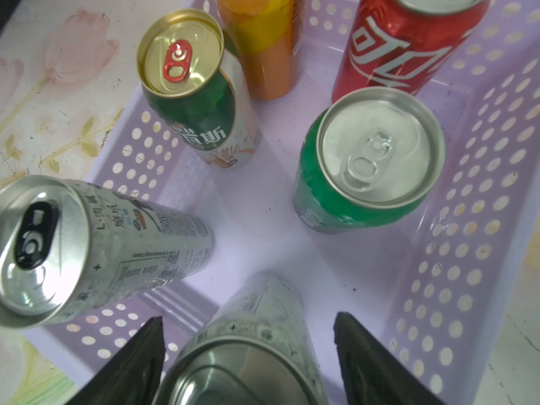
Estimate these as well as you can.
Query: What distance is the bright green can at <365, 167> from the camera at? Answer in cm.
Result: 10.9 centimeters
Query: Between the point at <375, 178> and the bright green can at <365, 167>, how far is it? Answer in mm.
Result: 6 millimeters
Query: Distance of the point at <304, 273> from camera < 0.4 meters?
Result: yes
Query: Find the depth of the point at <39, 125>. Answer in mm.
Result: 260 millimeters
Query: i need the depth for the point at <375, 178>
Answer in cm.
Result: 10.8 centimeters
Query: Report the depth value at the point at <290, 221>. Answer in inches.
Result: 8.7 inches
